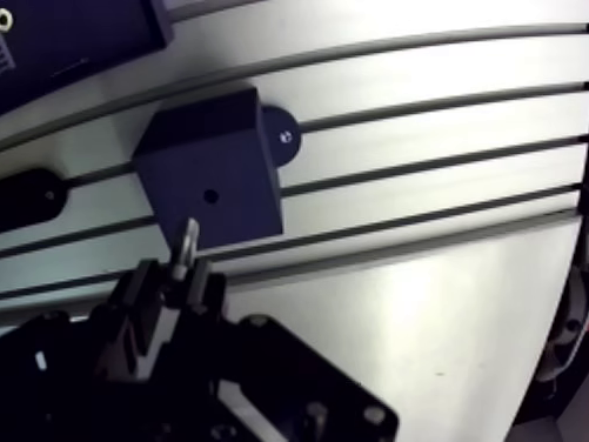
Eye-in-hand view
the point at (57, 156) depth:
31.1 cm
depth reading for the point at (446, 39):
29.0 cm
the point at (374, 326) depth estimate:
43.0 cm
